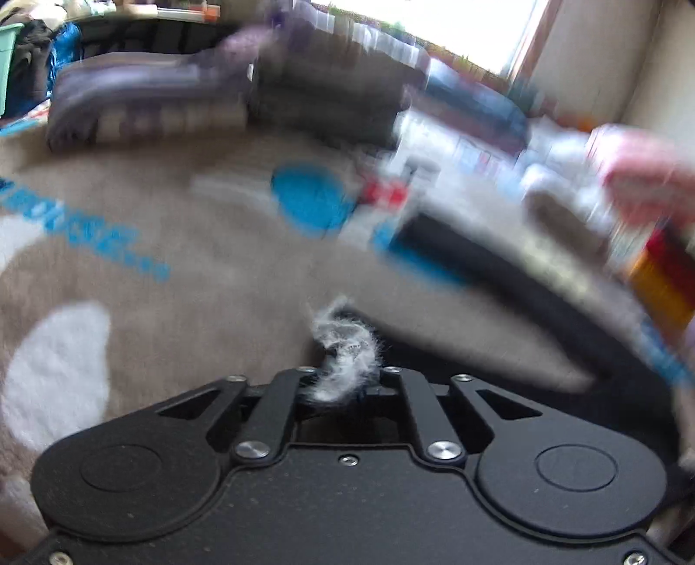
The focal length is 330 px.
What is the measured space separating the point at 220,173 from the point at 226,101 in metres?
0.137

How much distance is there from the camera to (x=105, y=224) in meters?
0.170

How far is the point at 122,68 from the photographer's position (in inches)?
10.53

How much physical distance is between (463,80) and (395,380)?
5.399ft

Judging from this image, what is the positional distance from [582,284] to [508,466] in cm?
47.2

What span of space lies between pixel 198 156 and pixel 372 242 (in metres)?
0.194

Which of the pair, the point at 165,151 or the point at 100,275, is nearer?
the point at 100,275

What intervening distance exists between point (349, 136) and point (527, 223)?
0.332 meters

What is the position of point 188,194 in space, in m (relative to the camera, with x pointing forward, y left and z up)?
(0.226, 0.127, 0.068)

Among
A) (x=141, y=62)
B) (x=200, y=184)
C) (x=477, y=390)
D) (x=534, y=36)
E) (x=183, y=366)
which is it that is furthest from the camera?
(x=534, y=36)

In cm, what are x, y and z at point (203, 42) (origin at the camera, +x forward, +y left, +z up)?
(128.7, 80.3, 131.1)

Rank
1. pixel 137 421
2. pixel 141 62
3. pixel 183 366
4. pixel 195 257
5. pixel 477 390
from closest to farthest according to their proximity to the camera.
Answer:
pixel 137 421 < pixel 477 390 < pixel 183 366 < pixel 195 257 < pixel 141 62

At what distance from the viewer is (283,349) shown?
6.15 inches

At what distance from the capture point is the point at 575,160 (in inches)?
42.01

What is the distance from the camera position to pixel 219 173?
0.877ft

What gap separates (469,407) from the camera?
78 millimetres

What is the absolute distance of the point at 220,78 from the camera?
0.314 meters

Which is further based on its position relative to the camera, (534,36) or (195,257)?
(534,36)

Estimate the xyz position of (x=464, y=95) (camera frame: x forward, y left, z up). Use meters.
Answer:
(1.090, -0.458, 0.742)

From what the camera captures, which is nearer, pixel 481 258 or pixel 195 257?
pixel 195 257

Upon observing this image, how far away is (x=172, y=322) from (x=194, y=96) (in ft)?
0.928

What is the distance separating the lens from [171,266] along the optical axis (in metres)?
0.168

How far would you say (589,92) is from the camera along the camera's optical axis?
4.149ft
